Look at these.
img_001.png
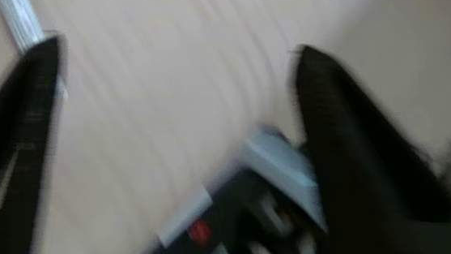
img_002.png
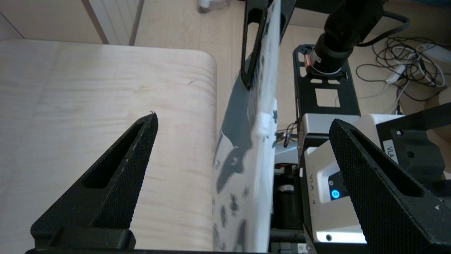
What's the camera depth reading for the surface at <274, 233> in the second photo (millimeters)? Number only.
801
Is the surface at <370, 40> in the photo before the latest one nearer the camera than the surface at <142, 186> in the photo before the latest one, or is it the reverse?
surface at <142, 186> in the photo before the latest one
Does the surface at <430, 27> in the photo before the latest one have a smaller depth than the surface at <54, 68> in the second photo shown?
Nope.
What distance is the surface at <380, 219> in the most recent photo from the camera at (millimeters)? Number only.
80
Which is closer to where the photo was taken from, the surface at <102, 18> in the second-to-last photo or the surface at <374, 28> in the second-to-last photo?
surface at <102, 18> in the second-to-last photo
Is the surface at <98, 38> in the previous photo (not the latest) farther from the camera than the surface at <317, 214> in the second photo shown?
Nope.
